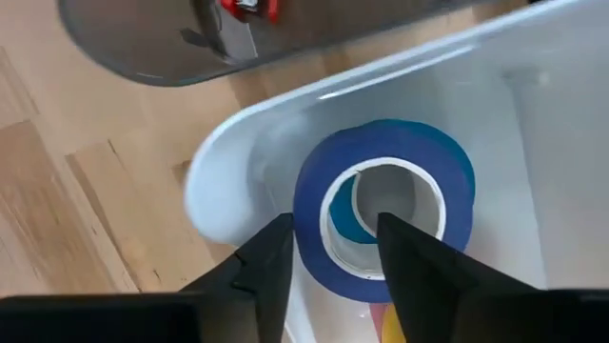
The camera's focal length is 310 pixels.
In the camera's picture, would you move the gripper up or down to point at the white bin at pixel (217,181)?
Answer:
Up.
right of the claw: the white bin at pixel (217,181)?
Answer:
No.
the move, not forward, that aims the claw at the blue tape roll at pixel (314,204)? In centimetres, please.
Answer:
Left 0.9cm; up 1.1cm.
